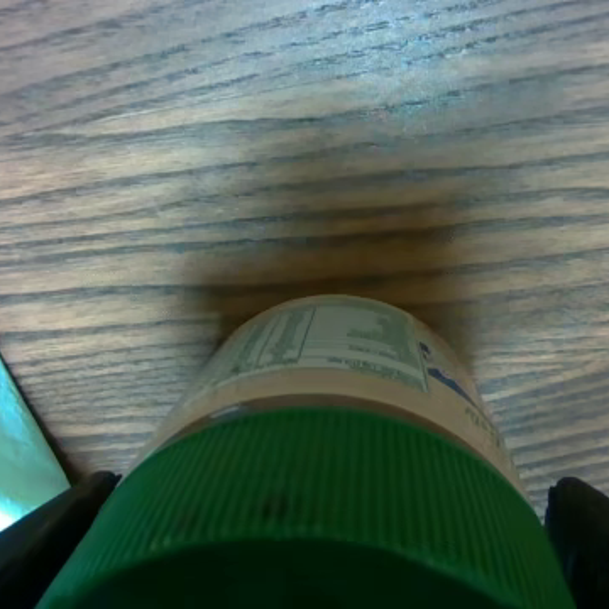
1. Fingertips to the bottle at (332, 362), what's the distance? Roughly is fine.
3 centimeters, roughly.
